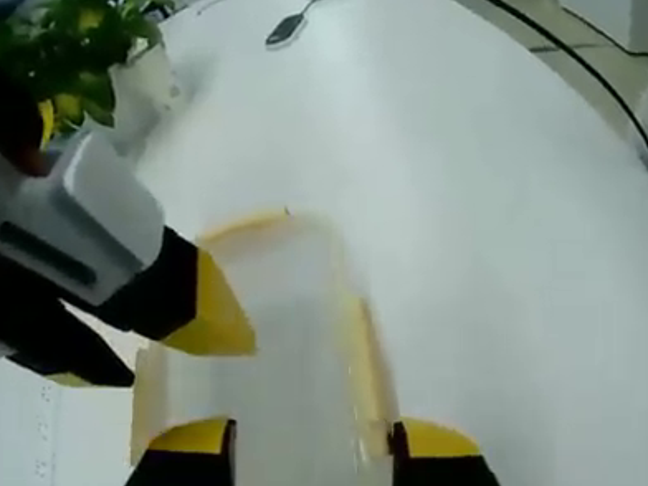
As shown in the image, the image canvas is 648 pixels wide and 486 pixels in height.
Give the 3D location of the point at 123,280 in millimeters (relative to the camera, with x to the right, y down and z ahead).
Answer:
(-42, 7, 64)

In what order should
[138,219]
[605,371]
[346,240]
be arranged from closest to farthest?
[138,219] → [605,371] → [346,240]

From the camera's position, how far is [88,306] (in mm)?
71

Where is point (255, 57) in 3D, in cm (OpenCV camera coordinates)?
(-11.2, -31.0, 51.5)

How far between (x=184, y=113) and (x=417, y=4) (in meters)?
0.414

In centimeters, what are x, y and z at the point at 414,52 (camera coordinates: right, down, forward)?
(10.8, -23.0, 36.6)

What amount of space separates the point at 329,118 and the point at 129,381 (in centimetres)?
29.3

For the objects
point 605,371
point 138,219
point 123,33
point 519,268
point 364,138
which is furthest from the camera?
point 123,33

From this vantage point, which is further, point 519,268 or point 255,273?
point 255,273

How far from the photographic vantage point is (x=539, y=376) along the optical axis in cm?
15.3

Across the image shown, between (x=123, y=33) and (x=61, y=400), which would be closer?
(x=61, y=400)

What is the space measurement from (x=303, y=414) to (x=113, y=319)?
0.480 feet

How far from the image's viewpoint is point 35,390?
276mm

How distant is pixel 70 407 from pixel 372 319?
0.302 meters

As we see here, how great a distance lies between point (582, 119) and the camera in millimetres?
233

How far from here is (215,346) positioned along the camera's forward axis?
0.095 m

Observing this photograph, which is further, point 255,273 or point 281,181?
point 281,181

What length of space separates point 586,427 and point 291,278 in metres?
0.213

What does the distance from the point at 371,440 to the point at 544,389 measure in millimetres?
100

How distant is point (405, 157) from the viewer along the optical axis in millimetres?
272

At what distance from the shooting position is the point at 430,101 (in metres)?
0.303

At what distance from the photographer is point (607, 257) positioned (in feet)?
0.559

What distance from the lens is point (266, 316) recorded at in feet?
0.765
